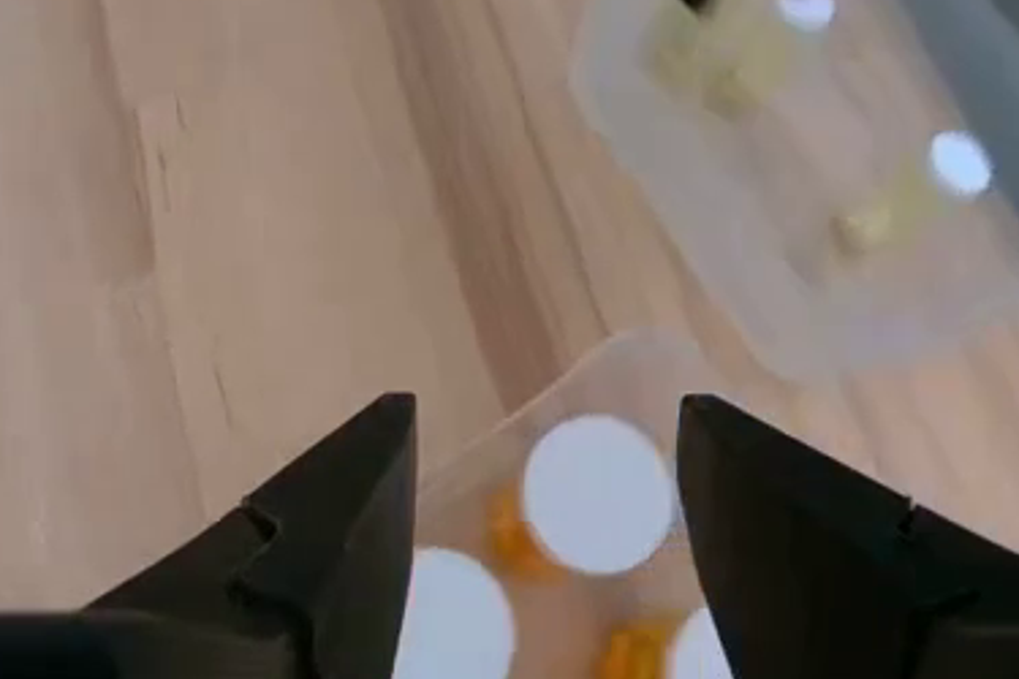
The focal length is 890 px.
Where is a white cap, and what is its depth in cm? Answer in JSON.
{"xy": [599, 487], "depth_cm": 25.3}
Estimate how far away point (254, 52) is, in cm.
36.8
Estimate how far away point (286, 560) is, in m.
0.064
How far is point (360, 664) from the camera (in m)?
0.075
